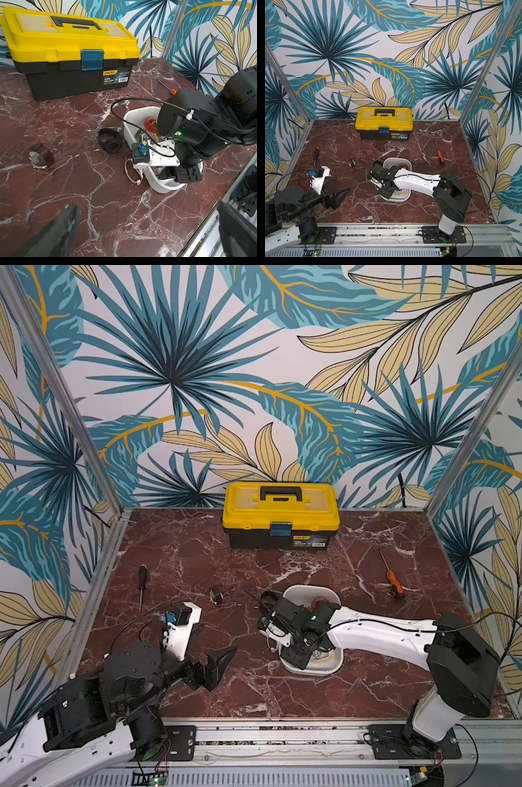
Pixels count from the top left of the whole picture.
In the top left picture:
| the black watch @ (110, 142) left or right of hand | left |
| fingertip distance (the brown-strapped watch @ (40, 156)) | 289 mm |
| the black watch @ (110, 142) distance from lens | 379 mm |
